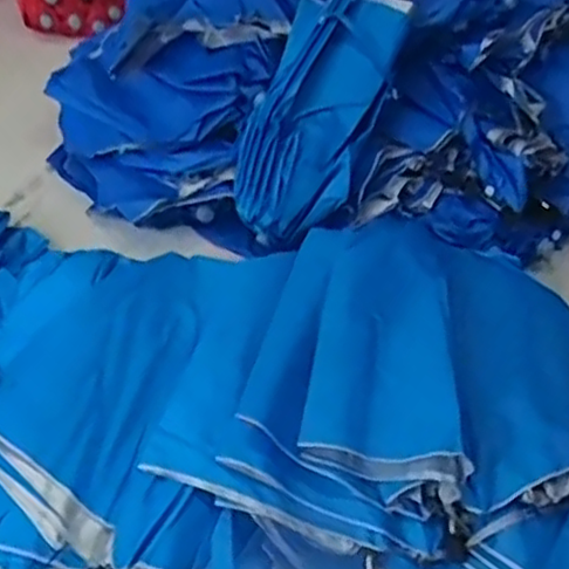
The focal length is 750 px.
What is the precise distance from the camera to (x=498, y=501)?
0.523 metres

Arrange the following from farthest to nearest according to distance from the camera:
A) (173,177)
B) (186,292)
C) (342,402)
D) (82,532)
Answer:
(173,177), (186,292), (342,402), (82,532)

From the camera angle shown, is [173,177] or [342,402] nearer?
[342,402]

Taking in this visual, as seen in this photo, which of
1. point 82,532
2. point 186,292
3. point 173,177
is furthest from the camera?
point 173,177

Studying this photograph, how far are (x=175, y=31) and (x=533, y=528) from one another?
2.279ft

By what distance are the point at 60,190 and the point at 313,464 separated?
545 millimetres

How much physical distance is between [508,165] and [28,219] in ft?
1.768

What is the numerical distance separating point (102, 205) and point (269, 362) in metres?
0.388

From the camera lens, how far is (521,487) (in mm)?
523

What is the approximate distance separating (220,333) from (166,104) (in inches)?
14.42

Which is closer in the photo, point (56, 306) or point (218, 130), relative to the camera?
point (56, 306)

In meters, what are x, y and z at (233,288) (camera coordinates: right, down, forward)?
(-0.044, 0.004, 0.645)

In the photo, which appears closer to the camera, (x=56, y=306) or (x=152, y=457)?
(x=152, y=457)

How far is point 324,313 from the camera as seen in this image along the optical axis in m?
0.622

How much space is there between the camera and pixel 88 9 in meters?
1.230

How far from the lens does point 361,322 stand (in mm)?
615

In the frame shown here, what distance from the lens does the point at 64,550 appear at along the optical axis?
481mm

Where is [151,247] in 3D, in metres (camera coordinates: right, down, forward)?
(-0.155, -0.043, 0.874)

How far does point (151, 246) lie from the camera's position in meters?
0.874

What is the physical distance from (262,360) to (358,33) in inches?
16.00

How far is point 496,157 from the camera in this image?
0.776 m

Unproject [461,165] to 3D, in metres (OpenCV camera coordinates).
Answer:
(0.187, -0.125, 0.786)

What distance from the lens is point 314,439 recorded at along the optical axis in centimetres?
53.0
